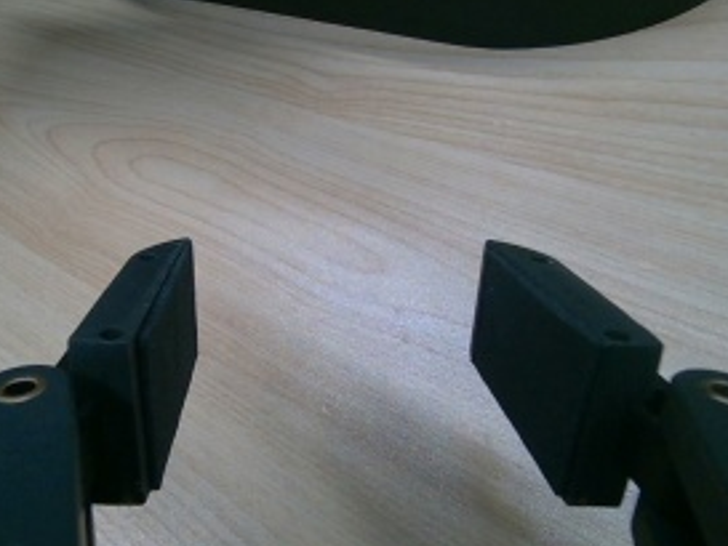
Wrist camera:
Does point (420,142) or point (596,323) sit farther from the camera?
point (420,142)
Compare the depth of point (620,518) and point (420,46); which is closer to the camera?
point (620,518)
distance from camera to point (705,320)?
about 0.14 m
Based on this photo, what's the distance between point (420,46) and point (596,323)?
about 0.16 m
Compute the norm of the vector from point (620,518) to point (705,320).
about 0.05 m
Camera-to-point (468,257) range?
about 0.15 m
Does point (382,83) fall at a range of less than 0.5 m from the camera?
yes
